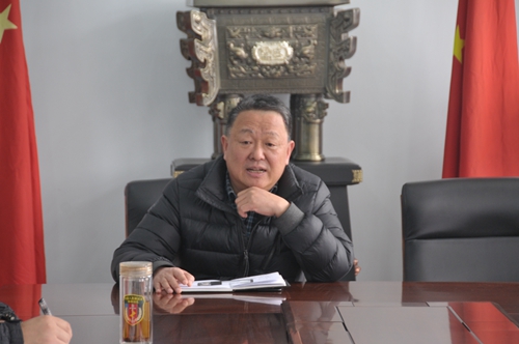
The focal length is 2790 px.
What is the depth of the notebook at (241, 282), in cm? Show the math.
Endpoints: (180, 286), (285, 279)
True size ≈ 25.7 cm
Size in pixels = √((285 − 180)² + (286 − 279)²) = 105 px
Depth = focal length × true size / size in pixels = 2790 × 25.7 / 105 = 682.9 cm
